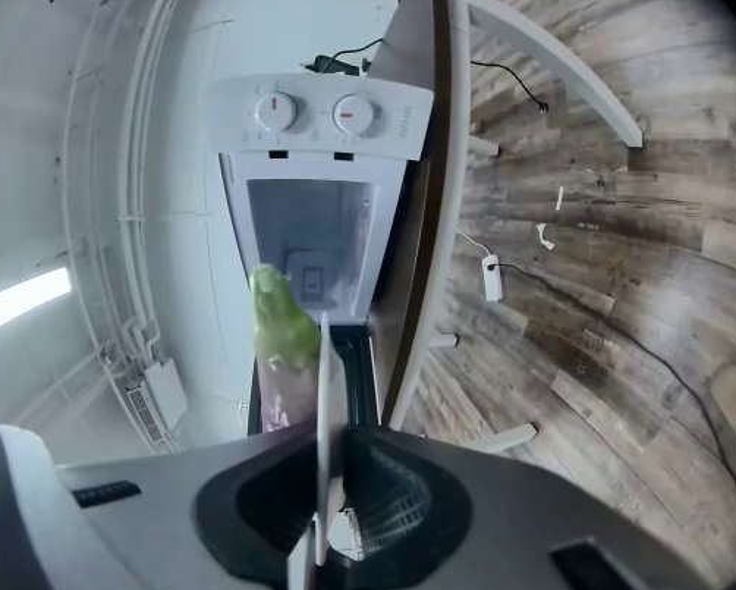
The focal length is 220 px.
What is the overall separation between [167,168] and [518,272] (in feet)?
10.445

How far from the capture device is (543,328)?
0.802 m

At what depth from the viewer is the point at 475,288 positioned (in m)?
1.252

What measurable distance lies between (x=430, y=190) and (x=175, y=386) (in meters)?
3.563

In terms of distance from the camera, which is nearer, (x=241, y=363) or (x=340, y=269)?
(x=340, y=269)

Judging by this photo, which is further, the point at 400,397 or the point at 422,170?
the point at 400,397

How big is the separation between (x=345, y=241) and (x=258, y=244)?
337mm

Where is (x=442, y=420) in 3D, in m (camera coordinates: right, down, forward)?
(0.563, 0.903, 1.459)

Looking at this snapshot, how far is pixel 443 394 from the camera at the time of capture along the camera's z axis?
1.495 metres

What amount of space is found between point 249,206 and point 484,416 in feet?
4.532

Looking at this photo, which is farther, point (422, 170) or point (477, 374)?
point (477, 374)

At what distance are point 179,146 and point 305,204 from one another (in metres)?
2.541

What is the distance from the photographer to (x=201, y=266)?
2.097 meters

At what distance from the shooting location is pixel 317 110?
0.185 m

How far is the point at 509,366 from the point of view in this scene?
0.958m

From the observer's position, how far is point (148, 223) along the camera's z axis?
1762 mm

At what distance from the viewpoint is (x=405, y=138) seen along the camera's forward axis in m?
0.220

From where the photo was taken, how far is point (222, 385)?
260.7 centimetres

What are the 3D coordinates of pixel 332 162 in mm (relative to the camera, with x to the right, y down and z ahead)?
(-41, -166, 253)

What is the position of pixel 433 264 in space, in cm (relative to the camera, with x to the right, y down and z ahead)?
(9.1, -4.2, 30.8)

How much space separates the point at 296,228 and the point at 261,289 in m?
0.532

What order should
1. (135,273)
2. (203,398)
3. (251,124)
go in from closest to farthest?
(251,124) < (135,273) < (203,398)

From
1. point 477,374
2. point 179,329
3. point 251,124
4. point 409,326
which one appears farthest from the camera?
point 179,329
